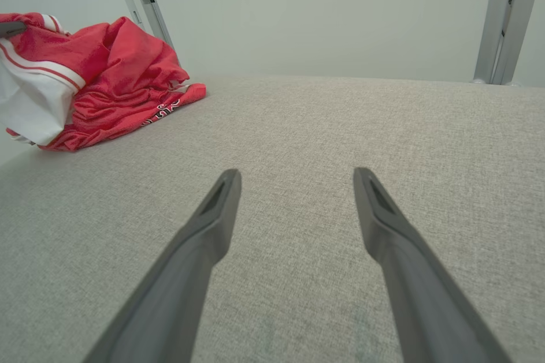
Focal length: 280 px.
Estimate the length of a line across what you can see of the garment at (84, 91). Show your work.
True size ≈ 15.6 cm
Edges: (82, 147), (88, 27)
Size in pixels = √((88 - 82)² + (147 - 27)²) = 120 px
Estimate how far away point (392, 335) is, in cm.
13.2
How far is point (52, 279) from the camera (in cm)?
20.2
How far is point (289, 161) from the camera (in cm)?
24.8
